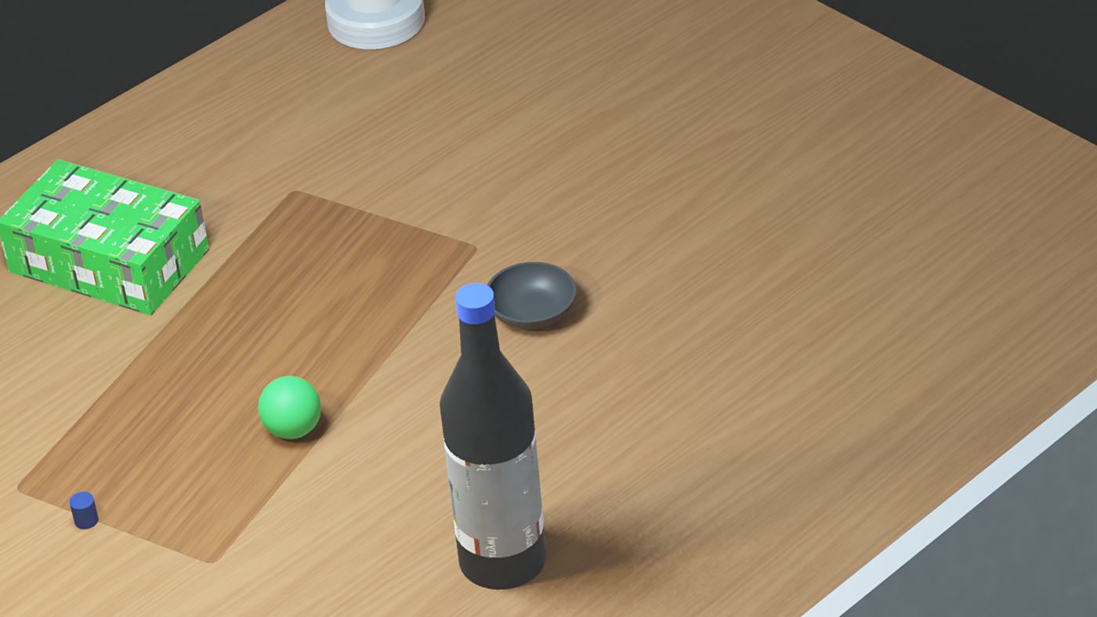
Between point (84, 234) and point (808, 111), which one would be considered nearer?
point (84, 234)

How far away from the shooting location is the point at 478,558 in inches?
92.90

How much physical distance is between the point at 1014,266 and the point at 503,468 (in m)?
0.626

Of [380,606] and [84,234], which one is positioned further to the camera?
[84,234]

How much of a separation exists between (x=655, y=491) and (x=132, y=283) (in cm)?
55.9

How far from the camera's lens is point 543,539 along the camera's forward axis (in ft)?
7.816

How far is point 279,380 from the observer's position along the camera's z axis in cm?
251.2

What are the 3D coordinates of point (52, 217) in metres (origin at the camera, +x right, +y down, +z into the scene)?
(-0.479, -0.088, 2.692)

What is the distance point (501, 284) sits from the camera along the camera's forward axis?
265.3 centimetres

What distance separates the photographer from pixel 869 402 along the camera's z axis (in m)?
2.523

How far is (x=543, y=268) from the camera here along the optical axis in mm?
2658

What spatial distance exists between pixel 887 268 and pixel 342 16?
678mm

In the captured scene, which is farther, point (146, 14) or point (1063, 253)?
point (146, 14)

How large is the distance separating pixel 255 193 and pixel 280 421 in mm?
380

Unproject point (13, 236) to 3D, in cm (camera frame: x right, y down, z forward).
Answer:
(-51.6, -7.0, 269.4)

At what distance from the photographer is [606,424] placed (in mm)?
2523

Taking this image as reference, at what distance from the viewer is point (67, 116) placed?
4146mm

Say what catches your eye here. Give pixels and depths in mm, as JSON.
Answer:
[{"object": "ball", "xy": [289, 407], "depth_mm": 2495}, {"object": "cylinder", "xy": [84, 510], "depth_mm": 2448}]
